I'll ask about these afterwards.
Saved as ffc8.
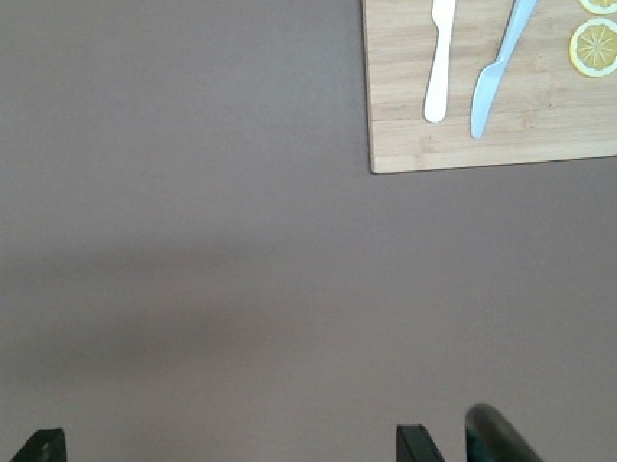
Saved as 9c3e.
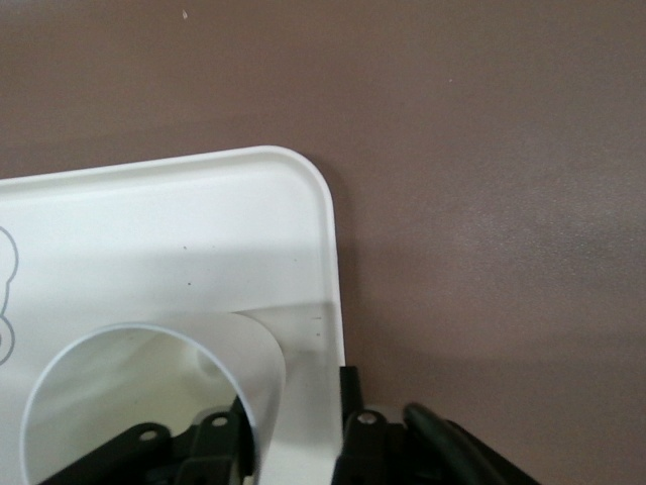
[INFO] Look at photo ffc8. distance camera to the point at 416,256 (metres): 0.628
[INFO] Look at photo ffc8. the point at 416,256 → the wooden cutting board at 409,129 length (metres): 0.139
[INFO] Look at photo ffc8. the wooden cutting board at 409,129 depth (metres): 0.595
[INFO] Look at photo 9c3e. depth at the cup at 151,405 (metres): 0.173
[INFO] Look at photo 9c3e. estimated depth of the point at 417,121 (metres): 0.190
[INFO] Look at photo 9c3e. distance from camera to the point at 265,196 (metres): 0.198
